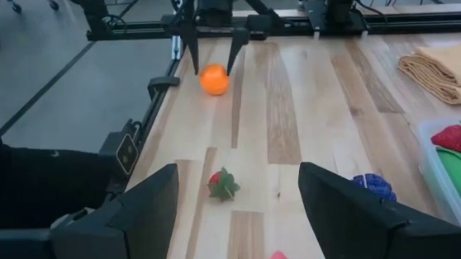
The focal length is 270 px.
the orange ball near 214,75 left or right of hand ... left
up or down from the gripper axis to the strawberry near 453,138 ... down
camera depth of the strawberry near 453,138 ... 31.0cm
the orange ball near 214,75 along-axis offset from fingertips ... 37.7cm
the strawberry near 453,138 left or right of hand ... right
